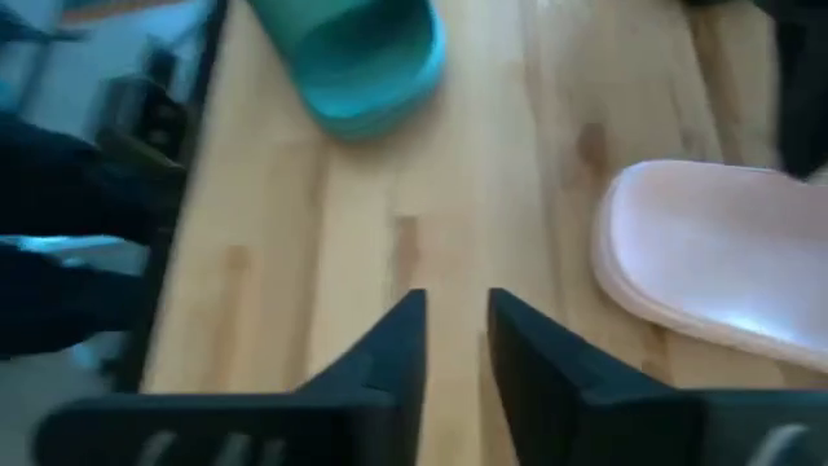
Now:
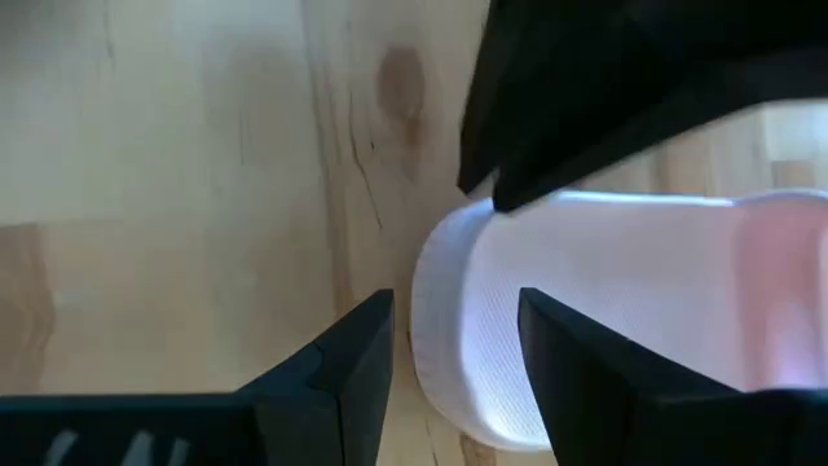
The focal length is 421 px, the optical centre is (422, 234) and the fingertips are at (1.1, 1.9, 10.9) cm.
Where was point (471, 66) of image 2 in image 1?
[642, 124]
